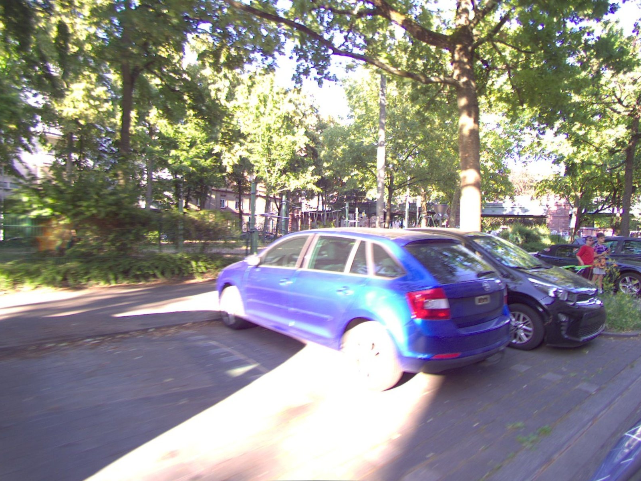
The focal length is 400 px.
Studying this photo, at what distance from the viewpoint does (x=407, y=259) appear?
3.61 meters

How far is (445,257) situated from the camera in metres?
3.86

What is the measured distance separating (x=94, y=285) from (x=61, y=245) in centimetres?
137

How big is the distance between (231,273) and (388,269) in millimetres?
2686

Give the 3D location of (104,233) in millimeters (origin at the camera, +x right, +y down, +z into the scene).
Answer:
(-4632, -144, 8506)

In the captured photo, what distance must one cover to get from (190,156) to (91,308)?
58.7 feet

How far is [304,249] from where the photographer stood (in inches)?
181

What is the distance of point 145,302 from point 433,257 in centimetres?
512

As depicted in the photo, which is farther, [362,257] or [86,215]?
[86,215]

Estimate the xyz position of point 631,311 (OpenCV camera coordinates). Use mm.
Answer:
(4971, 1092, 6402)

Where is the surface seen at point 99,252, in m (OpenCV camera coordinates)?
(-4.84, 0.26, 8.70)

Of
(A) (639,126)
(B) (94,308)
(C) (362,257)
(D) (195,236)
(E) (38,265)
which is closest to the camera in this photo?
(C) (362,257)

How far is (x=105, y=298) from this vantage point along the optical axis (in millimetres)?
6779

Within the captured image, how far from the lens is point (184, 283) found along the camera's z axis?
343 inches

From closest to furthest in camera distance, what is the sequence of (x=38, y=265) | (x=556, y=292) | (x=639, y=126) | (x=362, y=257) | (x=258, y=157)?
(x=362, y=257)
(x=556, y=292)
(x=38, y=265)
(x=639, y=126)
(x=258, y=157)

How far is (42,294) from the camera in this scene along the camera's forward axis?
6887 mm

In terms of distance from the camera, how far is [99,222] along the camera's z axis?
8.80m

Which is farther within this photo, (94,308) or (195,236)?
(195,236)

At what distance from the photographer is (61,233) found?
8.62 m

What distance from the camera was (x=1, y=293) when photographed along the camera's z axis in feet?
22.5

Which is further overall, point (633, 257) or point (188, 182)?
point (188, 182)

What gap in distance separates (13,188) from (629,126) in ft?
67.2

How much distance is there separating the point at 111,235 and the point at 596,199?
4722 cm
